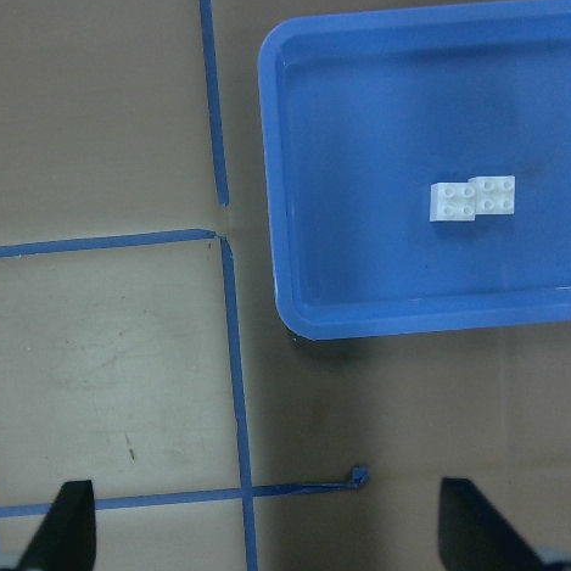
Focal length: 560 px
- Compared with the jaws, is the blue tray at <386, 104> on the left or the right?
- right
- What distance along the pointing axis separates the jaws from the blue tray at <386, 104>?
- about 35.2 cm
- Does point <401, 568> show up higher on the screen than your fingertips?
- no
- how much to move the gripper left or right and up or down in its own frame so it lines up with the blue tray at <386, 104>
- 12.8 cm right, 17.7 cm up
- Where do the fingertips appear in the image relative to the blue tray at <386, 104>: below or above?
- below
